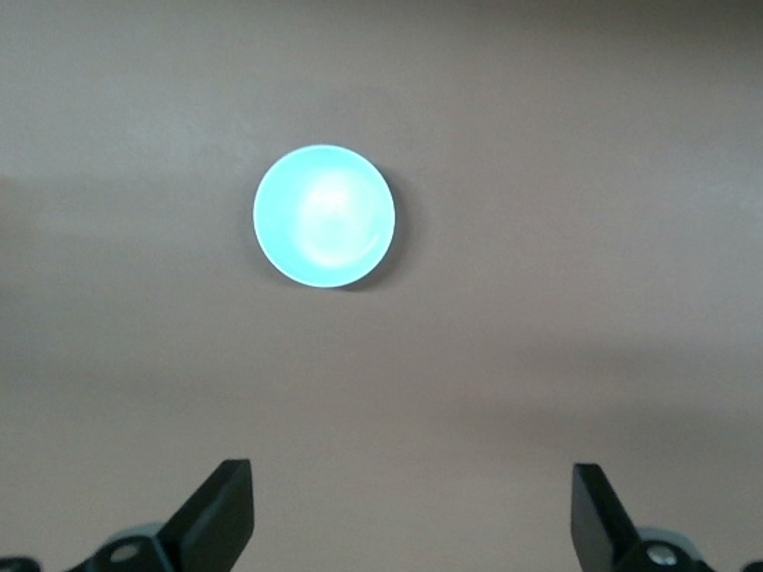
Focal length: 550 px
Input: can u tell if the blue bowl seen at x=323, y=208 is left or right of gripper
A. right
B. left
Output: B.
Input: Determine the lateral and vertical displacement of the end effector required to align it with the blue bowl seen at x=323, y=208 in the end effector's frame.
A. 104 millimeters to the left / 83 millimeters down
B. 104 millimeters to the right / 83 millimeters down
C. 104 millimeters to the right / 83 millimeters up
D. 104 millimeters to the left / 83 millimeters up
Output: D.
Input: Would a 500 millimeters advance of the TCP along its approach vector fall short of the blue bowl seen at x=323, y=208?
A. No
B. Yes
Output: A.
